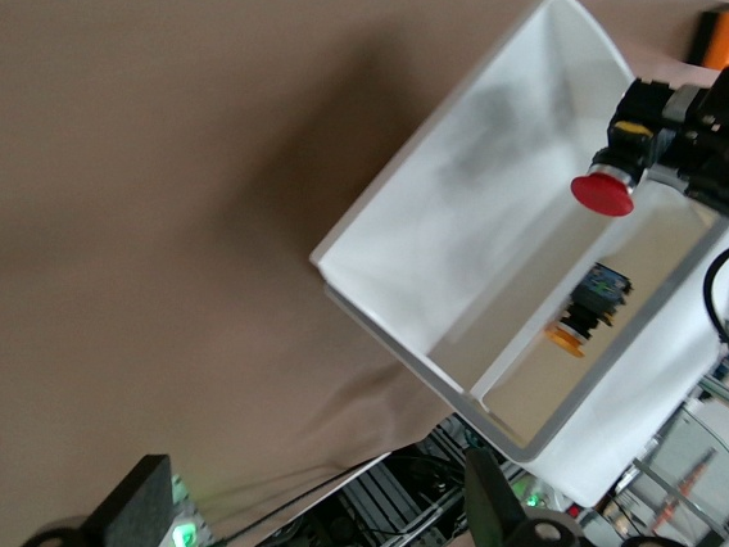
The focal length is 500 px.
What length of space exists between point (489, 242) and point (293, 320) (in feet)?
0.781

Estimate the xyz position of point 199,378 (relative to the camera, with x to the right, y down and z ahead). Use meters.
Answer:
(-0.175, 0.111, 0.523)

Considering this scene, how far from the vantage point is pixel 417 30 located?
1.561 feet

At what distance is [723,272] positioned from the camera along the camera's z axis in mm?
422

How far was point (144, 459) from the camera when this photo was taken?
142mm

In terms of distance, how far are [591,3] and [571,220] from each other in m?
0.323

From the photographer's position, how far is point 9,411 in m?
0.410

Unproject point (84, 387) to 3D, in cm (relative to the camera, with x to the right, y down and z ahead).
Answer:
(-25.5, 10.3, 44.3)

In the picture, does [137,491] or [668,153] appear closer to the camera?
[137,491]

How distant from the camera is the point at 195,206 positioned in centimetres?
42.5

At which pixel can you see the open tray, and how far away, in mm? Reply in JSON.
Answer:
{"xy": [452, 217], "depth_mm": 422}

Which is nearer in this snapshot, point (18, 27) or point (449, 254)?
point (18, 27)

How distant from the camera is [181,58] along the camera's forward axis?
360mm

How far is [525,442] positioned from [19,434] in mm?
429

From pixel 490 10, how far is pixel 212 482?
25.08 inches

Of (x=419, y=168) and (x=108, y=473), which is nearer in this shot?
(x=419, y=168)

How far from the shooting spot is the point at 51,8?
0.301 m

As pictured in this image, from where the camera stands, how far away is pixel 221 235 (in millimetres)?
455
